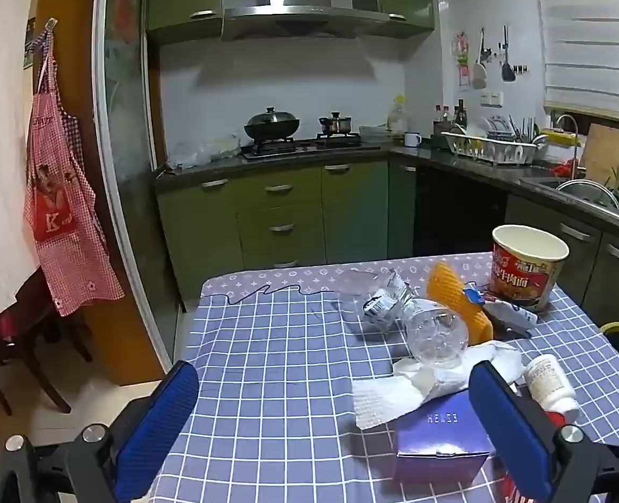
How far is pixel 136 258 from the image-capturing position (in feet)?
3.75

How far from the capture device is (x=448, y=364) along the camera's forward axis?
0.28 m

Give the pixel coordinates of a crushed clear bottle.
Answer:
(421, 325)

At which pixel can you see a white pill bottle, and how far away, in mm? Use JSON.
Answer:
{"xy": [551, 383], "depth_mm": 249}

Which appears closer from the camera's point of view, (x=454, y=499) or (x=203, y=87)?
(x=454, y=499)

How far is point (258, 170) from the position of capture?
63.87 inches

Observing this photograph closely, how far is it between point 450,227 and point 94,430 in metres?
1.47

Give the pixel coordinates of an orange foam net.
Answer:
[461,298]

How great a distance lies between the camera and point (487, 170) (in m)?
1.16

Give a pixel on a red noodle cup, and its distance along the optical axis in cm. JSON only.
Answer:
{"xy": [527, 266], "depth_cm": 39.4}

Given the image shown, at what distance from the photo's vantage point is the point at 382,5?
1.55 meters

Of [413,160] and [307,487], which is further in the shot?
[413,160]

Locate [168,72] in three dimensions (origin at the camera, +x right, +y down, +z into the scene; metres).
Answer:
(-0.922, -1.161, 1.744)

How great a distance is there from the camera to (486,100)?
61.90 inches

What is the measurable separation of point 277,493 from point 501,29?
2.10 m

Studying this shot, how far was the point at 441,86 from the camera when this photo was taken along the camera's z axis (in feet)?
5.92

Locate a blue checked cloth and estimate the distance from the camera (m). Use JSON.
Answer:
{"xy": [271, 405], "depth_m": 0.331}

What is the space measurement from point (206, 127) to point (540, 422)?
2.19m

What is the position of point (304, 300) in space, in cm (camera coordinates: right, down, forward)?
(-0.8, 7.7, 51.4)

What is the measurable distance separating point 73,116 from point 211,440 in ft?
3.56

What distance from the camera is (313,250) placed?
186.9 centimetres

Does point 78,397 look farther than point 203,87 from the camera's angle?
No

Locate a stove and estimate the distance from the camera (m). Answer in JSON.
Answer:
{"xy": [304, 145], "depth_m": 1.881}
